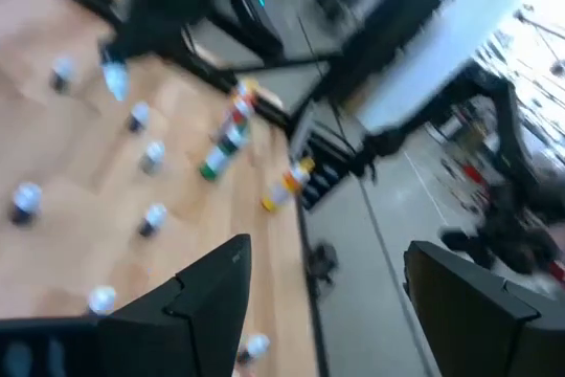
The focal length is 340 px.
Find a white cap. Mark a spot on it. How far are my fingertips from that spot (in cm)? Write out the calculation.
Where the fingertips would meet: pixel (332, 251), depth: about 11.0 cm
White cap: pixel (104, 294), depth: about 28.4 cm
Ahead = object depth - fingertip depth = 28.4 - 11.0 = 17.4 cm
Right of the fingertips: about -17.6 cm
Down from the fingertips: about 6.8 cm
Straight-line distance = sqrt(ahead^2 + right^2 + down^2) = sqrt(17.4^2 + (-17.6)^2 + 6.8^2) = 25.7 cm
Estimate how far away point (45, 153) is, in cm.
37.8
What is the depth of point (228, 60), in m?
0.865
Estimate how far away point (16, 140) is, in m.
0.366
